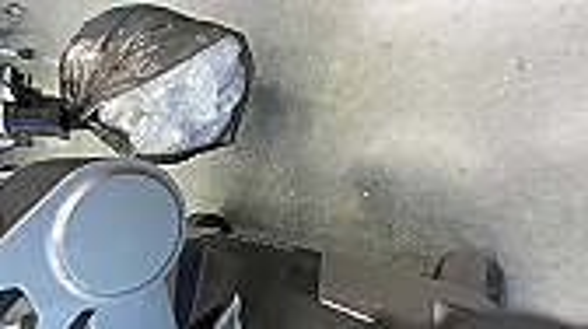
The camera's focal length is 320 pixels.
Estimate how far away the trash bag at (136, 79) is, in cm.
50.5
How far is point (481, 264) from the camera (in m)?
0.40
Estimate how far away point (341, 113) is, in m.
0.61
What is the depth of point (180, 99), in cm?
48.3
